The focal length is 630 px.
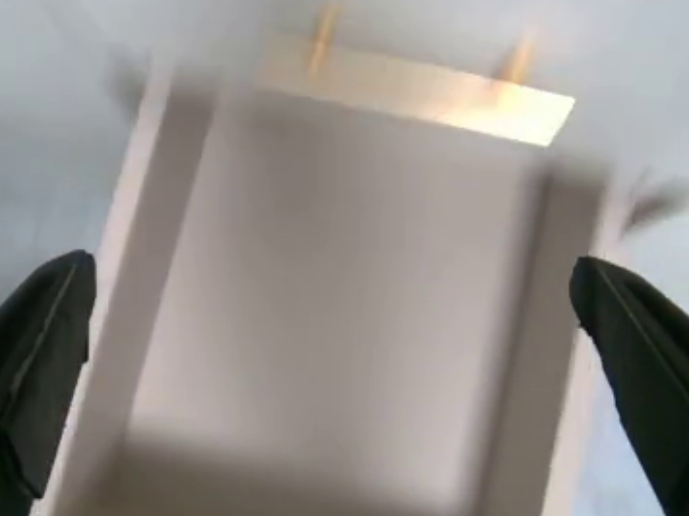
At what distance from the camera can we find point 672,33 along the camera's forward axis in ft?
0.84

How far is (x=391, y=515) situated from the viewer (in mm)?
552

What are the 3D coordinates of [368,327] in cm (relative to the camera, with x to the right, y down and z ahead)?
(2.1, 6.4, 58.0)

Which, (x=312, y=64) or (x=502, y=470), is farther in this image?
(x=502, y=470)

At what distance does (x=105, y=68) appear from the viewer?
376 mm

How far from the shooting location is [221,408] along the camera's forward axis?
0.56 metres

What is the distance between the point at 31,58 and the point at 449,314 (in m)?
0.39

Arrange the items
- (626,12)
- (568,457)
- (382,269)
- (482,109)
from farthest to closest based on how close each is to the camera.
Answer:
(382,269) > (568,457) > (482,109) > (626,12)

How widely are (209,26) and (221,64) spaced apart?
0.04 metres

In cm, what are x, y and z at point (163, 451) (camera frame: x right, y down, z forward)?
(-16.4, 17.5, 55.2)

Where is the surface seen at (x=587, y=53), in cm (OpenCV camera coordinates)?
(10.1, -8.6, 27.9)

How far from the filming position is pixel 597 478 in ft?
2.99

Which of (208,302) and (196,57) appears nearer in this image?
(196,57)

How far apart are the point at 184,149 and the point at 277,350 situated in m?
0.20

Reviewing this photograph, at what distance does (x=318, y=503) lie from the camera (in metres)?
0.55

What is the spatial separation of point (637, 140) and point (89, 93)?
0.34m

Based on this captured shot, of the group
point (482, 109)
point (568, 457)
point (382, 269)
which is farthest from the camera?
point (382, 269)

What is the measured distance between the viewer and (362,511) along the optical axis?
552 mm

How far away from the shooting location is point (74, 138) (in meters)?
0.55

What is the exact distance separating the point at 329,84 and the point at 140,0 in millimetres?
100

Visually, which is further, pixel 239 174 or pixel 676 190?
pixel 239 174

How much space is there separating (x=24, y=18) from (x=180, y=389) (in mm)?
343

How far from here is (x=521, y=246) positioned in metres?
0.59
